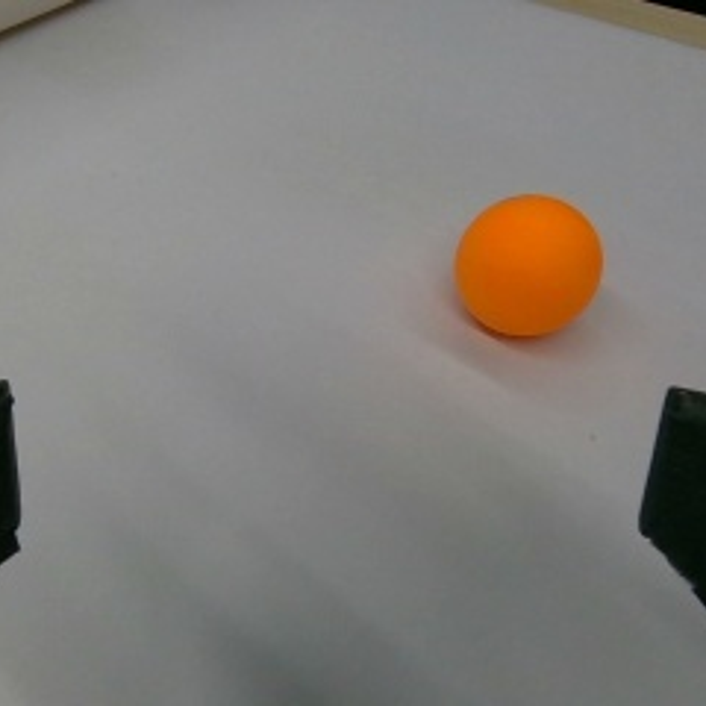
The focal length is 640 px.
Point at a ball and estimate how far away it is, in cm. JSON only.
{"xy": [530, 266], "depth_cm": 17.2}
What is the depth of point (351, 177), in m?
0.242
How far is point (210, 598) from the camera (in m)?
0.146
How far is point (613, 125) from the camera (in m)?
0.260
